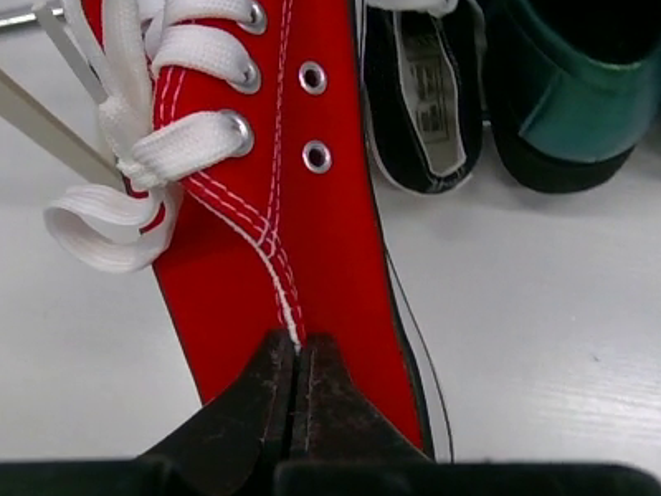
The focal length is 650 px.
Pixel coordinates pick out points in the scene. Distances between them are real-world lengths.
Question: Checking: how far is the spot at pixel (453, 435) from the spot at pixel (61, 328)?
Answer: Roughly 251 millimetres.

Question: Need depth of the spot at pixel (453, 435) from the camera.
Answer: Roughly 366 millimetres from the viewpoint.

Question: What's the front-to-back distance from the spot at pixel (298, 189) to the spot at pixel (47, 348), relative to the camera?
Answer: The spot at pixel (47, 348) sits 256 millimetres further back.

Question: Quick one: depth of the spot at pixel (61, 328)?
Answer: Close to 407 millimetres.

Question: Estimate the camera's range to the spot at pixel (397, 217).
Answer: About 403 millimetres from the camera.

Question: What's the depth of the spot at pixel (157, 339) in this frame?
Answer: Around 399 millimetres.

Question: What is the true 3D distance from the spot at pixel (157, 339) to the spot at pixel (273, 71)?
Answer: About 286 millimetres.

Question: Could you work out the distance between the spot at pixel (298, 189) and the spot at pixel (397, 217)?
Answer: Roughly 259 millimetres.

